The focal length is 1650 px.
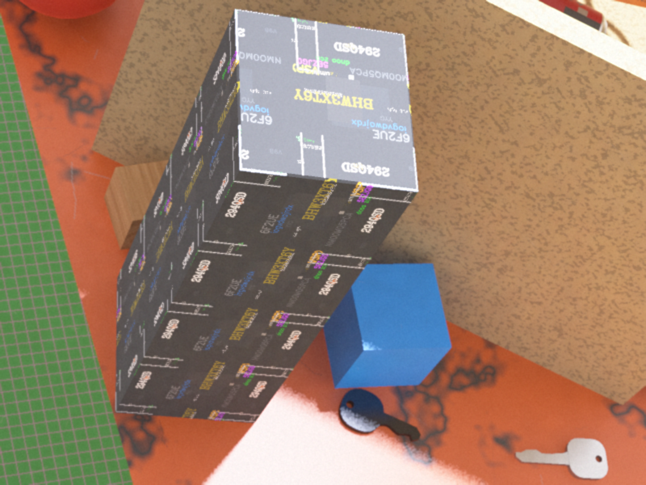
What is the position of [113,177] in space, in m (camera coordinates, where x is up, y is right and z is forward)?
(0.031, -0.101, 0.791)

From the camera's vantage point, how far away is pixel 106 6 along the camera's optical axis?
32.84 inches

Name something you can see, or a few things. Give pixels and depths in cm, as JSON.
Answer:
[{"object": "box", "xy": [262, 215], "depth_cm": 60.4}, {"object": "cube", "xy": [388, 327], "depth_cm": 77.2}]

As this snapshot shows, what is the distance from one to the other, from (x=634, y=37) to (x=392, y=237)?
0.26m

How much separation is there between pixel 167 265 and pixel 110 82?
19.5cm

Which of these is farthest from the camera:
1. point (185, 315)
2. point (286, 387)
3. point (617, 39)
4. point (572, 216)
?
point (617, 39)

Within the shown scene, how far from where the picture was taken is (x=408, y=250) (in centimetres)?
80.0

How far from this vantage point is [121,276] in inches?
30.67

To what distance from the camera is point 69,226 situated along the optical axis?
797 mm

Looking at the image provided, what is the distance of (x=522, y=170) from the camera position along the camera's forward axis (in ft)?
2.38

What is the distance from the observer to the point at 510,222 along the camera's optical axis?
75.7cm

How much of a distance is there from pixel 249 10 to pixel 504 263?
18.0 centimetres

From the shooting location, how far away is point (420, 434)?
2.618 ft

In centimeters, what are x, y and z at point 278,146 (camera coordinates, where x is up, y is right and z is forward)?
(3.4, -1.6, 58.4)

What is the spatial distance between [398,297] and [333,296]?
122 mm

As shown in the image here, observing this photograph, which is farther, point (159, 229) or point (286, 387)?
point (286, 387)

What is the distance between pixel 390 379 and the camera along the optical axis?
2.629 feet

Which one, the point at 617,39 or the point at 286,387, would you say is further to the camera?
the point at 617,39
